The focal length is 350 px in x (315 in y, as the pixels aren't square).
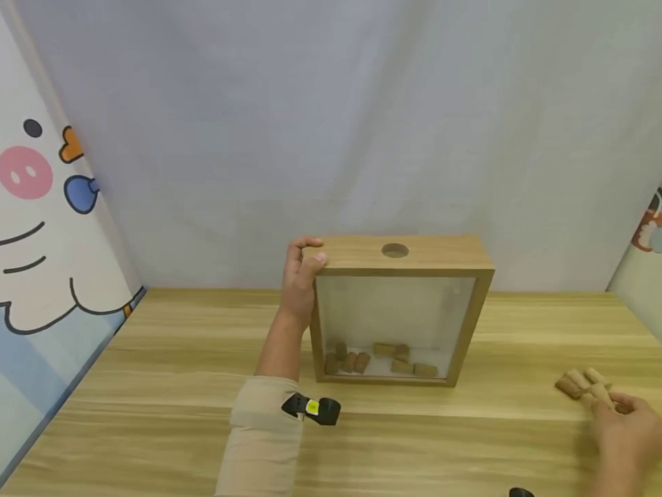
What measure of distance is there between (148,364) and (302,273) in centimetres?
41.1

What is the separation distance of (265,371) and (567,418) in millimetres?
444

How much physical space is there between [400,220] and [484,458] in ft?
1.416

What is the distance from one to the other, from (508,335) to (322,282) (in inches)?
14.46

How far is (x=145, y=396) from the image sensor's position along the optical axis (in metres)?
0.559

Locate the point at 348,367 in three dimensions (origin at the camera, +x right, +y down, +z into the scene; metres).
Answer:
(0.028, 0.217, 0.580)

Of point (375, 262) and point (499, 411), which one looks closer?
point (375, 262)

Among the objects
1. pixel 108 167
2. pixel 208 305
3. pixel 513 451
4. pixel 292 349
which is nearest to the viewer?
pixel 292 349

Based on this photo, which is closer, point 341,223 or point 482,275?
point 482,275

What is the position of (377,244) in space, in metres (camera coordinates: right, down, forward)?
(0.060, -0.006, 0.453)

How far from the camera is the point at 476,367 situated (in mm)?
595

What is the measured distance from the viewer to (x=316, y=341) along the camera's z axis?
0.520 meters

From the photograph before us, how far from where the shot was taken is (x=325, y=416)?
399 millimetres

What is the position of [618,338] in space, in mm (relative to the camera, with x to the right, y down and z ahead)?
(511, 178, 637)

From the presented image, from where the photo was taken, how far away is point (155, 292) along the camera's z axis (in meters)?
0.803

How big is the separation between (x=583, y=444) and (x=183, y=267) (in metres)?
0.784

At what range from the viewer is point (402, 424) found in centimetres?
51.4

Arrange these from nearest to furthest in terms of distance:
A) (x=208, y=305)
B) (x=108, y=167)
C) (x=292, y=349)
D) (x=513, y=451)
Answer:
(x=292, y=349), (x=513, y=451), (x=108, y=167), (x=208, y=305)

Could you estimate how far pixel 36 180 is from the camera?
21.45 inches

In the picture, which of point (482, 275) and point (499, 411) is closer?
point (482, 275)

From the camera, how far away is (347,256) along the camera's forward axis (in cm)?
43.2

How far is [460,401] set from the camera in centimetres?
53.9

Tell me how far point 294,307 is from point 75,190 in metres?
0.492
